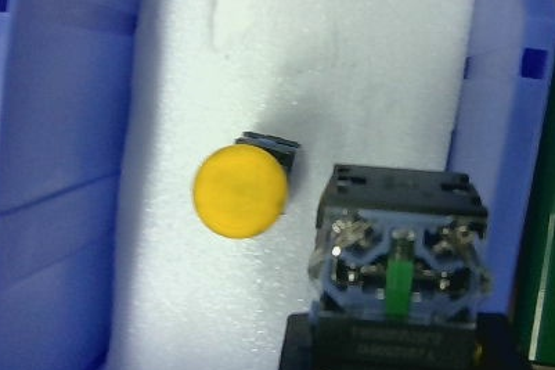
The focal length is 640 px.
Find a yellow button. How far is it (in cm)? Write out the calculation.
Location: (238, 191)
Opposite edges: (206, 224), (273, 158)
Span in the image = sqrt((273 - 206)**2 + (224 - 158)**2) = 94 px
True span ~ 3.8 cm
Distance from the camera = focal length * true span / span in the image = 640 * 3.8 / 94 = 25.9 cm
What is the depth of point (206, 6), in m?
0.33
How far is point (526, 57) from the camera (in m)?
0.22
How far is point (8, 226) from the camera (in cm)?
24.3
